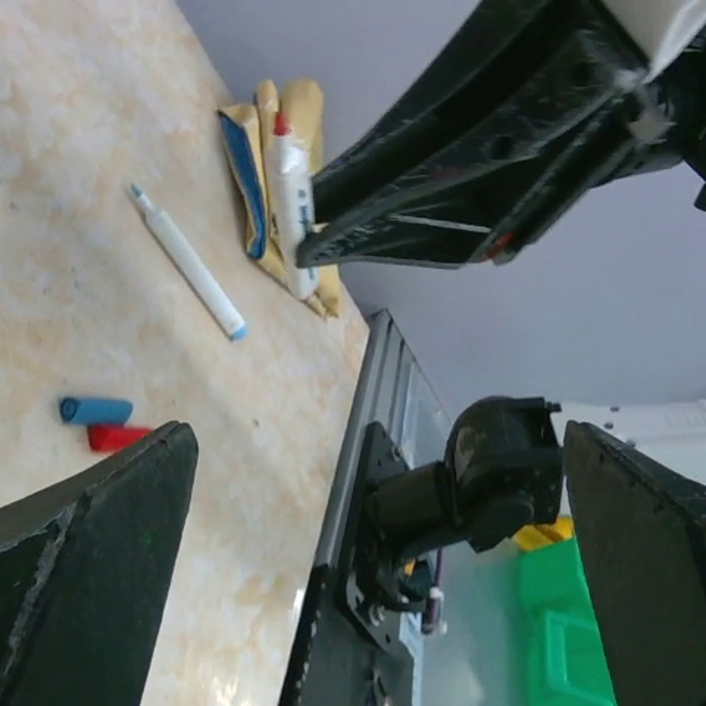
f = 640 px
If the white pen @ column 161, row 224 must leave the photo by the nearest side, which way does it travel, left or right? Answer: Left.
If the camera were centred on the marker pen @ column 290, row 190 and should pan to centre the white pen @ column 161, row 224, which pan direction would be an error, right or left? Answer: Right.
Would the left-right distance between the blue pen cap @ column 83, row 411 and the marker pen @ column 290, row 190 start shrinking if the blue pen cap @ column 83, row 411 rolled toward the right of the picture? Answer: Yes.
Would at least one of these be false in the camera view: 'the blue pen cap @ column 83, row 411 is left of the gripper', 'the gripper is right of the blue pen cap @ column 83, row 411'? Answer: No.
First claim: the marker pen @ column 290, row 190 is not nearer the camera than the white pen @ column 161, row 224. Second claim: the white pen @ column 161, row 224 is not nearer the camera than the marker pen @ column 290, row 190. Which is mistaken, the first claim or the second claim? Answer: The first claim.
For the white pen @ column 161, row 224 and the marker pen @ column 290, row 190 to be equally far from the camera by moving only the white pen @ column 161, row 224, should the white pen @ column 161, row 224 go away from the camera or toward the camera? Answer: Toward the camera.
